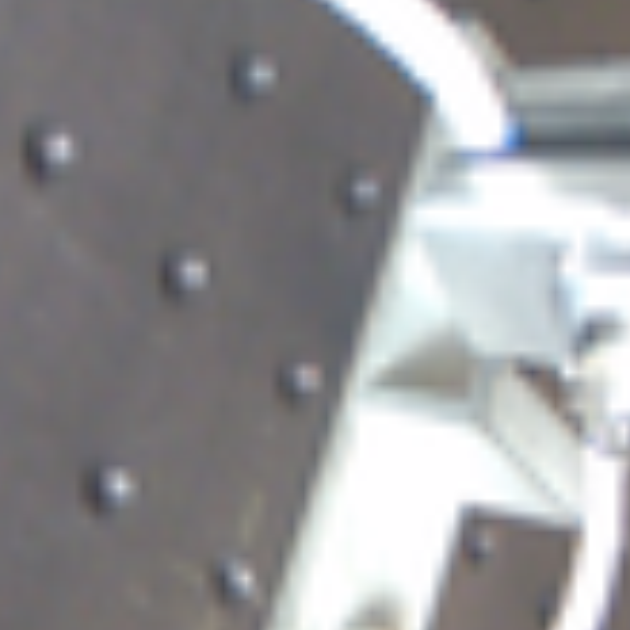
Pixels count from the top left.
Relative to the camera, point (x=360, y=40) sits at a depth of 7.3 inches.
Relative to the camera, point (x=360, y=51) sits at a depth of 7.3 inches.
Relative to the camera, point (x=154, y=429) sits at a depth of 6.4 inches.
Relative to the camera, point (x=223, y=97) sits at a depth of 6.6 inches.
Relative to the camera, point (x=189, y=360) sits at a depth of 6.6 inches.
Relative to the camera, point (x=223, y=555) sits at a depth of 6.8 inches.
